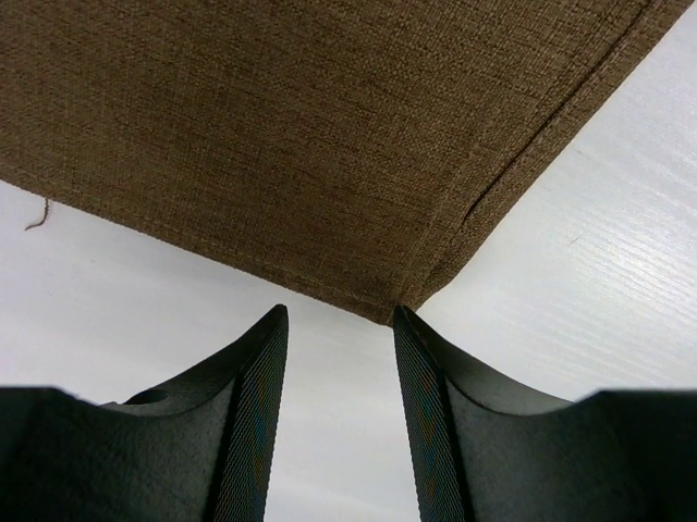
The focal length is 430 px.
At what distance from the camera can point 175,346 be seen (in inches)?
7.62

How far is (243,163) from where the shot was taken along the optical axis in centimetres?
13.3

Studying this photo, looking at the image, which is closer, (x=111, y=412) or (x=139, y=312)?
(x=111, y=412)

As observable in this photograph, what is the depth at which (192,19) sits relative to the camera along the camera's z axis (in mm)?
108

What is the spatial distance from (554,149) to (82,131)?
14.2cm

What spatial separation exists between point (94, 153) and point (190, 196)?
0.105ft

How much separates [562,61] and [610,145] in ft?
0.100

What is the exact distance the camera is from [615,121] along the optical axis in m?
0.116

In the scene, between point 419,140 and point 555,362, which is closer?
point 419,140

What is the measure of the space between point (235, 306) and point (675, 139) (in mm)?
157

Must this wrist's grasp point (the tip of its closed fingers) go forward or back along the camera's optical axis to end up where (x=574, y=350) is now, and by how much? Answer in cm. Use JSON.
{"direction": "forward", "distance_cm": 2.4}

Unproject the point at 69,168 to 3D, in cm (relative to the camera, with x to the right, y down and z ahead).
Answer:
(-9.2, -3.1, 13.9)

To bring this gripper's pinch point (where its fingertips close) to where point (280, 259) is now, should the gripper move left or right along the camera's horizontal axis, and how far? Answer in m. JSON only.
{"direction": "left", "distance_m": 0.022}

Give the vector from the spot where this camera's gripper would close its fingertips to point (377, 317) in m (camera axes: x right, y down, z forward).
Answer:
(0.014, 0.003, 0.020)

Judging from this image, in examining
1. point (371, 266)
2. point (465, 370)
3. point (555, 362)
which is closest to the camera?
point (465, 370)

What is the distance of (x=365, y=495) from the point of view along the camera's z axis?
0.272 metres

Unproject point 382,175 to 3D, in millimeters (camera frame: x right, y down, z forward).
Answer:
(10, -27, 131)

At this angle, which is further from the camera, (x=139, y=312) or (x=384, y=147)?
(x=139, y=312)

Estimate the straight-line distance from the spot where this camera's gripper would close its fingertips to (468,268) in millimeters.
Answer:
49

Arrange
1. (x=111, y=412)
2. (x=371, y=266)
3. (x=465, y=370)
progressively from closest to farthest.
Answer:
(x=111, y=412) → (x=465, y=370) → (x=371, y=266)

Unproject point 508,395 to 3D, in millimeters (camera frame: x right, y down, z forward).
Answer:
(28, 23, 74)

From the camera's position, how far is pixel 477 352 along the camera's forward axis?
17.9cm

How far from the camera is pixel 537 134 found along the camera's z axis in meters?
0.119

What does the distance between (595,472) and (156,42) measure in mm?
131

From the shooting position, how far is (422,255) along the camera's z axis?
0.148 m

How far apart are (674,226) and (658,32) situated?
63 mm

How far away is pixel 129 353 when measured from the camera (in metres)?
0.200
